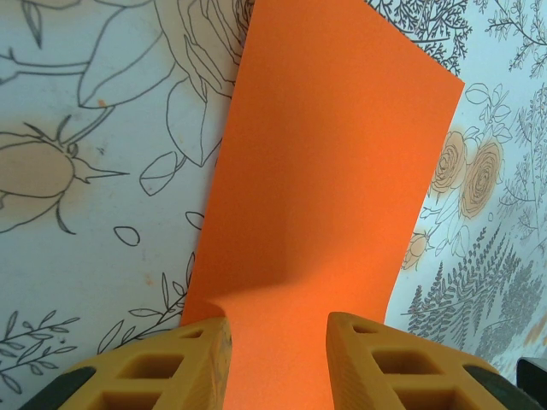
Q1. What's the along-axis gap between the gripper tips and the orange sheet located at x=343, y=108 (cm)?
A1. 2.7 centimetres.

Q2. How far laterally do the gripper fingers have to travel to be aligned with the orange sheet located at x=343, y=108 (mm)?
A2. Right by 18 millimetres.

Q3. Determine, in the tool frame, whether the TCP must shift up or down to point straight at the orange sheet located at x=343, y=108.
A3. Up.

